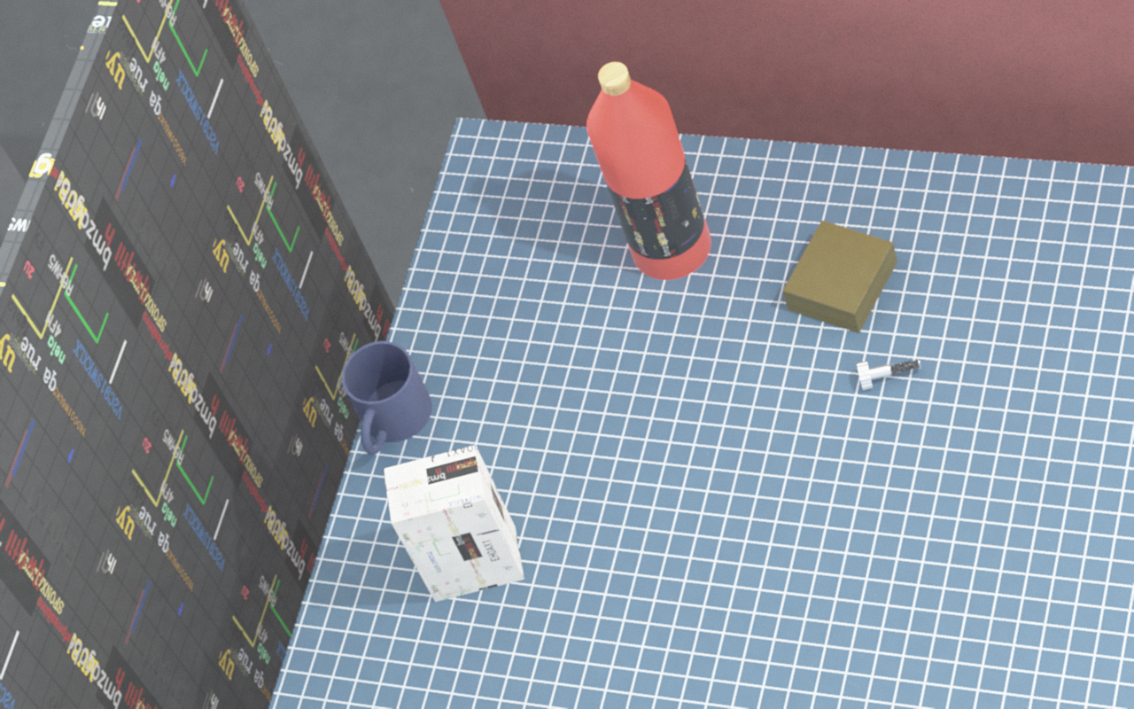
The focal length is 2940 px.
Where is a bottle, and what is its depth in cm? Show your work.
Position in the image: (648, 176)
Endpoints: (606, 183), (685, 157)
Size in pixels = √((685 − 606)² + (183 − 157)²) = 83 px
Real size ≈ 8.6 cm
Depth = focal length × real size ÷ size in pixels = 2940 × 8.6 ÷ 83 = 304.6 cm
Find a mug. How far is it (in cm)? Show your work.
Position in the image: (385, 393)
Endpoints: (361, 347), (405, 440)
Size in pixels = √((405 − 361)² + (440 − 347)²) = 103 px
Real size ≈ 10.9 cm
Depth = focal length × real size ÷ size in pixels = 2940 × 10.9 ÷ 103 = 311.1 cm
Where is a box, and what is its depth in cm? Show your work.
Position in the image: (840, 276)
Endpoints: (817, 319), (863, 233)
Size in pixels = √((863 − 817)² + (319 − 233)²) = 98 px
Real size ≈ 10.5 cm
Depth = focal length × real size ÷ size in pixels = 2940 × 10.5 ÷ 98 = 315.0 cm
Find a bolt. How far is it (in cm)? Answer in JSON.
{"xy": [882, 371], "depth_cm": 304.4}
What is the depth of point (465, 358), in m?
3.192
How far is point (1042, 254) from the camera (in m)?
3.100
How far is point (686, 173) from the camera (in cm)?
308.1
